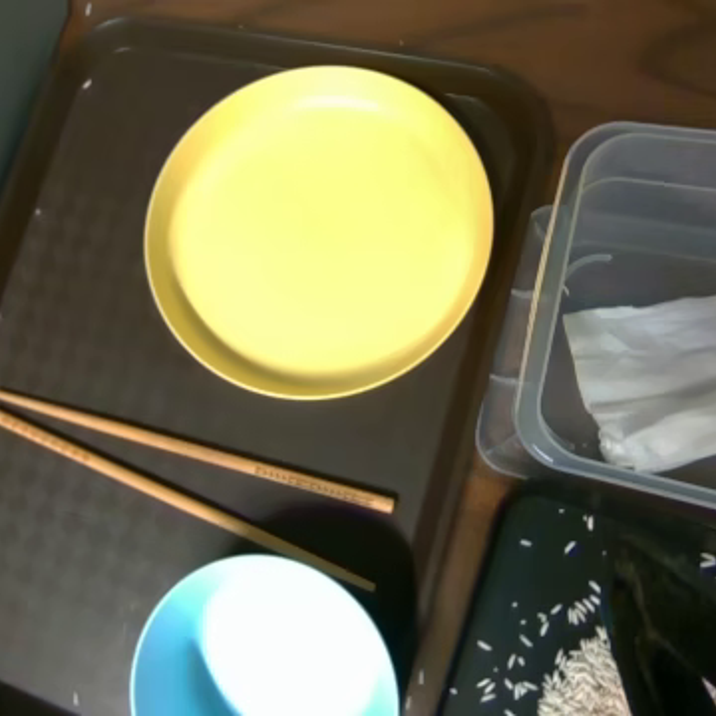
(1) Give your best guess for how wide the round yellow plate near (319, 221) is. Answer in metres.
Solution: 0.19 metres.
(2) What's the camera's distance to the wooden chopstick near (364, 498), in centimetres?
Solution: 33 centimetres.
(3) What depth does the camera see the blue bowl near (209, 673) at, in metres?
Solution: 0.33 metres.
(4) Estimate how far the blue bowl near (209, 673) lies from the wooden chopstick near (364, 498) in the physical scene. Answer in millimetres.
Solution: 118 millimetres.
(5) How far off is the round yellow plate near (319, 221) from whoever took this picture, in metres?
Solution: 0.36 metres.
